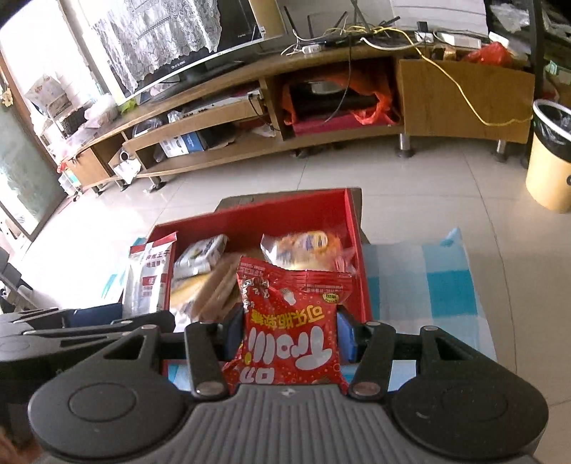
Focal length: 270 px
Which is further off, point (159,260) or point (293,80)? point (293,80)
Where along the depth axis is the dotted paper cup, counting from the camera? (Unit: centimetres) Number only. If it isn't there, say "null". null
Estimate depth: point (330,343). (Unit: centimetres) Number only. 12.0
